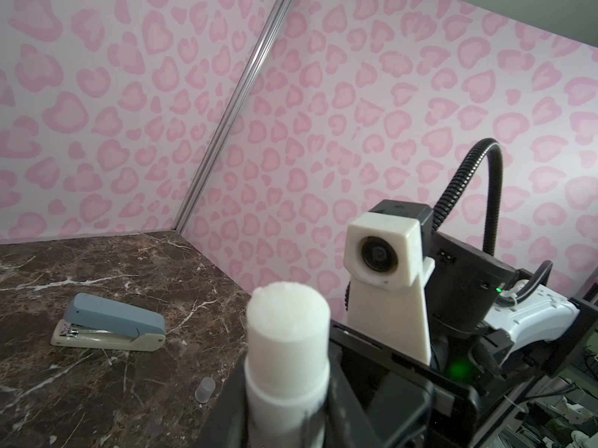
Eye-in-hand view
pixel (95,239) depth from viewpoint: 566 millimeters
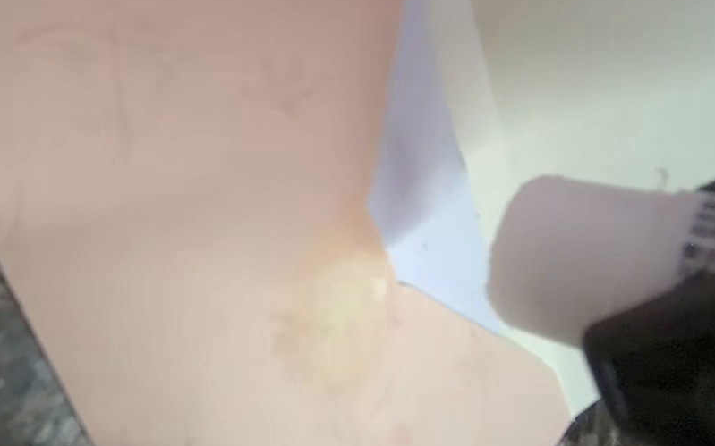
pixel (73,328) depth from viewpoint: 76 millimeters
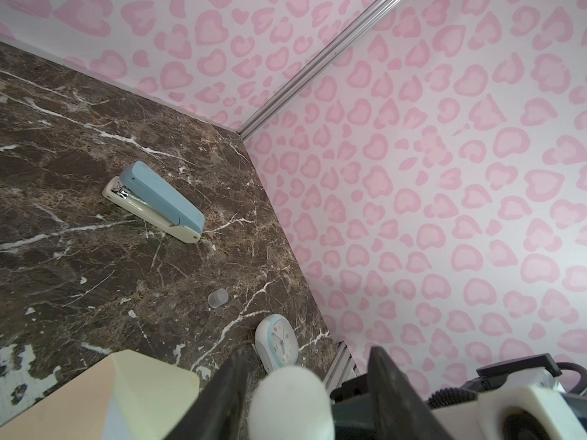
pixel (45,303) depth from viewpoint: 281 millimeters
